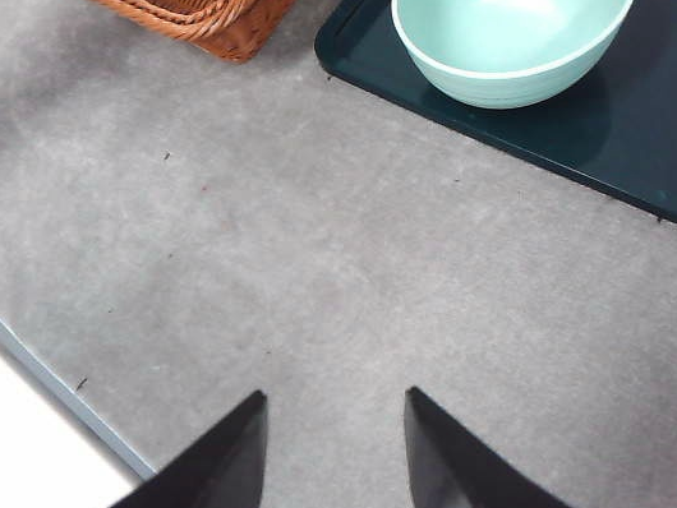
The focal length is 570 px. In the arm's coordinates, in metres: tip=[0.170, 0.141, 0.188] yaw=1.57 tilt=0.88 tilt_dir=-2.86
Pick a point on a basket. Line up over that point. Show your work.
Basket: pixel (225, 9)
Where the gripper would land: (448, 491)
Gap right in the image ≈ -0.098 m
Gap up in the image ≈ 0.262 m
Image right, in the arm's axes = (cos(yaw), sin(yaw)) = (cos(1.57), sin(1.57)) = (0.001, 1.000)
Image up, in the arm's axes = (-sin(yaw), cos(yaw)) = (-1.000, 0.001)
Move = gap right * image right + gap up * image up = -0.098 * (0.001, 1.000) + 0.262 * (-1.000, 0.001) = (-0.262, -0.098) m
Goal = tip + move = (0.170, 0.141) + (-0.262, -0.098) = (-0.092, 0.043) m
Distance to move = sqrt((-0.262)^2 + (-0.098)^2) = 0.280 m
Already lined up (within 0.02 m)? 0.280 >= 0.02, so no
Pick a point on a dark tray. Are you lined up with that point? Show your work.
Dark tray: pixel (639, 132)
Where the gripper would land: (448, 491)
Gap right in the image ≈ 0.115 m
Gap up in the image ≈ 0.173 m
Image right, in the arm's axes = (cos(yaw), sin(yaw)) = (cos(1.57), sin(1.57)) = (0.001, 1.000)
Image up, in the arm's axes = (-sin(yaw), cos(yaw)) = (-1.000, 0.001)
Move = gap right * image right + gap up * image up = 0.115 * (0.001, 1.000) + 0.173 * (-1.000, 0.001) = (-0.173, 0.115) m
Goal = tip + move = (0.170, 0.141) + (-0.173, 0.115) = (-0.003, 0.256) m
Distance to move = sqrt((-0.173)^2 + 0.115^2) = 0.208 m
Lined up (within 0.02 m)? 0.208 >= 0.02, so no
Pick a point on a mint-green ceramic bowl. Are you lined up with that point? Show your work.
Mint-green ceramic bowl: pixel (500, 36)
Where the gripper would land: (448, 491)
Gap right in the image ≈ 0.055 m
Gap up in the image ≈ 0.252 m
Image right, in the arm's axes = (cos(yaw), sin(yaw)) = (cos(1.57), sin(1.57)) = (0.001, 1.000)
Image up, in the arm's axes = (-sin(yaw), cos(yaw)) = (-1.000, 0.001)
Move = gap right * image right + gap up * image up = 0.055 * (0.001, 1.000) + 0.252 * (-1.000, 0.001) = (-0.252, 0.055) m
Goal = tip + move = (0.170, 0.141) + (-0.252, 0.055) = (-0.082, 0.196) m
Distance to move = sqrt((-0.252)^2 + 0.055^2) = 0.258 m
Lined up (within 0.02 m)? 0.258 >= 0.02, so no
